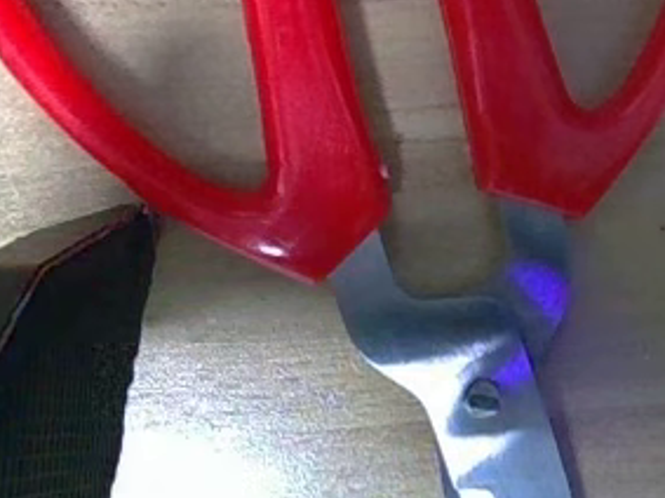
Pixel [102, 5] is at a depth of 10.7 cm.
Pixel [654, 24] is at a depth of 10.7 cm.
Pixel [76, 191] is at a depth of 10.9 cm.
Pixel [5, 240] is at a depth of 11.0 cm.
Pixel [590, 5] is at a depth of 10.8 cm.
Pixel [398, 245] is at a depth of 11.0 cm.
